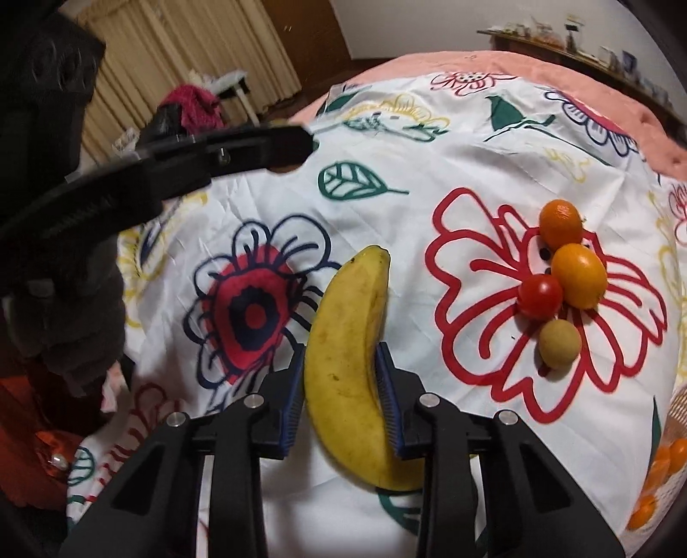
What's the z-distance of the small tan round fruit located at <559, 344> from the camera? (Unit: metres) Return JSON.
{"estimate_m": 0.102}

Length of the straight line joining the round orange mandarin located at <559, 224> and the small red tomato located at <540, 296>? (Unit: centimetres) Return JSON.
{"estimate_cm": 6.1}

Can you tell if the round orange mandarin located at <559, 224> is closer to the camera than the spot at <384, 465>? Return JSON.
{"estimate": false}

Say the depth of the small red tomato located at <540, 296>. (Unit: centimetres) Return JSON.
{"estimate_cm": 11.8}

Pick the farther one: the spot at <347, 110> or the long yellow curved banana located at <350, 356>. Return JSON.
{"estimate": "spot at <347, 110>"}

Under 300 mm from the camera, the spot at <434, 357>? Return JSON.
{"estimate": true}

